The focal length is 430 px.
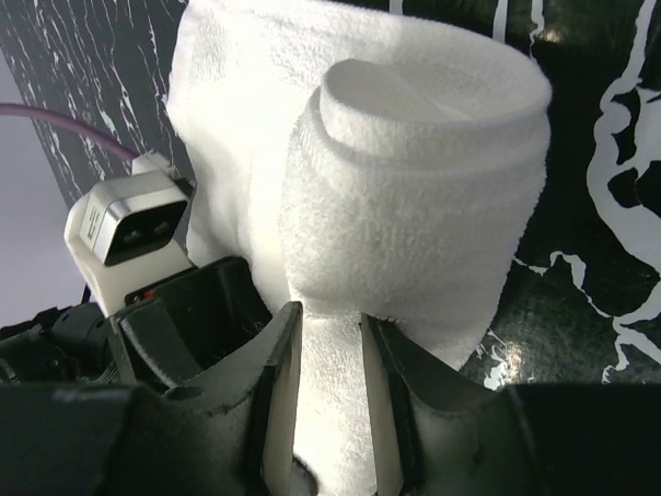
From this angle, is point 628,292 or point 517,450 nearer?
point 517,450

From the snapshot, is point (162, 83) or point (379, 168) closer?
point (379, 168)

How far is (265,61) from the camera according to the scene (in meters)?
0.16

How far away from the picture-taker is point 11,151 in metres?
0.62

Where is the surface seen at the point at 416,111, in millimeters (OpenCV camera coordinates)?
(21, -33, 104)

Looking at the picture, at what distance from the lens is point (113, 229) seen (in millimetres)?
195

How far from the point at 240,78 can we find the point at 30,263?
68.1cm

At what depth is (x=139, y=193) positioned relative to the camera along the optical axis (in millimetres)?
201

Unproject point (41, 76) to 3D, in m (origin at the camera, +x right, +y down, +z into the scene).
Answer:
(-0.316, -0.188, 0.471)

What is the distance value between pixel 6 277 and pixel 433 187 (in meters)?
0.77

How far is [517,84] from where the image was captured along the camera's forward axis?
0.332 ft

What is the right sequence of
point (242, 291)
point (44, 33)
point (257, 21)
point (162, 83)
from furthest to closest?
point (44, 33)
point (162, 83)
point (242, 291)
point (257, 21)

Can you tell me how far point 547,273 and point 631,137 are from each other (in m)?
0.05

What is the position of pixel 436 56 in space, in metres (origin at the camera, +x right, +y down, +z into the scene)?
(0.028, -0.050, 0.113)

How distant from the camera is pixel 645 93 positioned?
0.10 m

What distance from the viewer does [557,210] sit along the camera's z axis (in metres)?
0.12

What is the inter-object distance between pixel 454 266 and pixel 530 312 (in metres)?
0.05

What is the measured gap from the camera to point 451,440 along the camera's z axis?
4.7 centimetres

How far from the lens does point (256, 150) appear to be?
0.596 feet

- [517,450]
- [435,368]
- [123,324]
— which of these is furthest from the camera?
[123,324]

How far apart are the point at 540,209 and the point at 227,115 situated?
0.13 meters

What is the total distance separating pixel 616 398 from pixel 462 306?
0.10m
